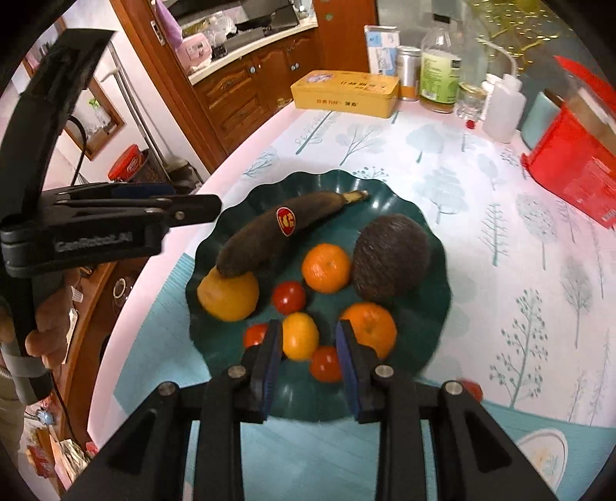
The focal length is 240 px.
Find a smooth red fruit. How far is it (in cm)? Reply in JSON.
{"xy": [255, 333], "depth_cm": 17.5}
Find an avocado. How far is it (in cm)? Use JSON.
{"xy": [392, 247], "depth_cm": 15.8}
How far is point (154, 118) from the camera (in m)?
0.832
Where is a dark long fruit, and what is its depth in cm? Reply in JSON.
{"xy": [266, 235], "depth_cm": 18.6}
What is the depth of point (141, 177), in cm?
82.7
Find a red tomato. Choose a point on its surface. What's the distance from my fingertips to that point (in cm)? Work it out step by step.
Where the fingertips would meet: pixel (311, 330), depth ≈ 12.9 cm
Red tomato: pixel (289, 295), depth ≈ 18.7 cm
Forward = object depth − fingertip depth = 18.7 − 12.9 = 5.8 cm
Right of the fingertips ≈ -1.7 cm
Down from the fingertips ≈ -1.3 cm
Straight-line distance = √(forward² + right² + down²) = √(5.8² + (-1.7)² + (-1.3)²) = 6.2 cm
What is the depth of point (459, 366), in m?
0.160
